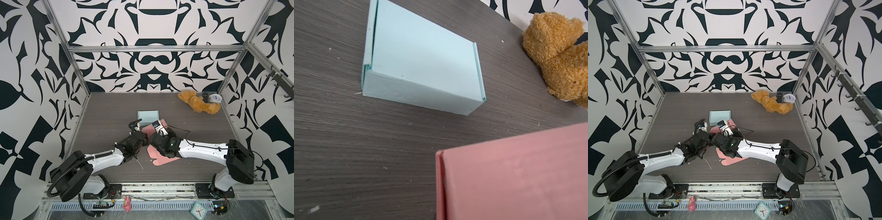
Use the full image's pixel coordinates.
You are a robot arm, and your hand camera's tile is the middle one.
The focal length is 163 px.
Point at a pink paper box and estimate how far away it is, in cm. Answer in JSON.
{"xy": [562, 190], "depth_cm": 5.5}
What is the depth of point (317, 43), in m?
0.178
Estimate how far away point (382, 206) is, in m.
0.157
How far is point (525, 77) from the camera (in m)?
0.404
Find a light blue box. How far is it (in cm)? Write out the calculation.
Position in the image: (423, 57)
Edges: (416, 105), (433, 22)
Apparent size = √((433 − 416)² + (105 − 22)²) = 85 px
Actual size ≈ 11.0 cm
Distance = focal length × actual size ÷ apparent size = 163 × 11.0 ÷ 85 = 21.1 cm
